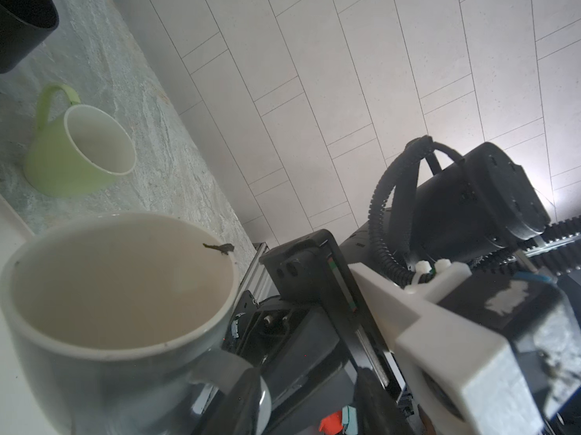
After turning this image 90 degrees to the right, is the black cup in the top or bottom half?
top
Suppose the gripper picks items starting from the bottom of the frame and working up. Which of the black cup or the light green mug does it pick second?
the black cup
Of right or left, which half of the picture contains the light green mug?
left
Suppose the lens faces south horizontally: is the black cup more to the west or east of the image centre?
east
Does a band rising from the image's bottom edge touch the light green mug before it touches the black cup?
yes
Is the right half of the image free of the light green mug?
yes
